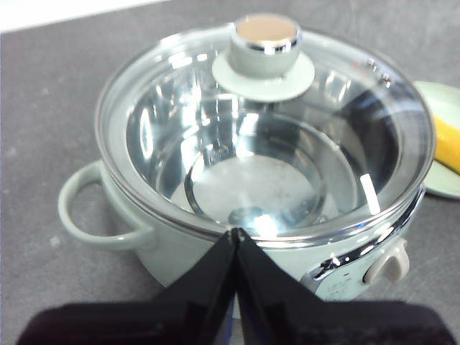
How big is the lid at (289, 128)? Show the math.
Real size ≈ 23.4 cm
Opposite edges: (97, 116), (433, 138)
Size in the image = √((433 − 97)² + (138 − 116)²) = 337 px
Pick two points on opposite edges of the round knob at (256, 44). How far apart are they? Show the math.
Real size ≈ 4.2 cm
Opposite edges: (231, 41), (299, 51)
Size in the image = √((299 − 231)² + (51 − 41)²) = 69 px
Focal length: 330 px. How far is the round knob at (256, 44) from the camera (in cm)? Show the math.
Depth = focal length × real size ÷ size in the image = 330 × 4.2 ÷ 69 = 20.1 cm
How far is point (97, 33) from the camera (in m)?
0.605
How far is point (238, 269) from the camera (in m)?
0.110
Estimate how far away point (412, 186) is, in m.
0.195
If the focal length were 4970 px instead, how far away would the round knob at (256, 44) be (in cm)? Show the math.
Depth = focal length × real size ÷ size in the image = 4970 × 4.2 ÷ 69 = 302.5 cm
